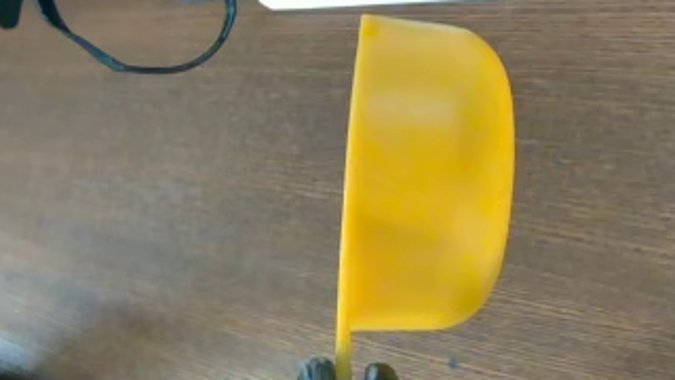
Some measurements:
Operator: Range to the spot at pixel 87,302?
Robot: 41.9 cm
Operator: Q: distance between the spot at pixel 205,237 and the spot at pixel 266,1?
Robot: 13.9 cm
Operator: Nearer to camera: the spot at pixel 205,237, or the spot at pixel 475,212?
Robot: the spot at pixel 475,212
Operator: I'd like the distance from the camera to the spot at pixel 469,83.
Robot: 11.5 cm
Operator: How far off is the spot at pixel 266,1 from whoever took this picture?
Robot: 39.2 cm
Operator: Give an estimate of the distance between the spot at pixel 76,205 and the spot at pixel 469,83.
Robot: 38.5 cm
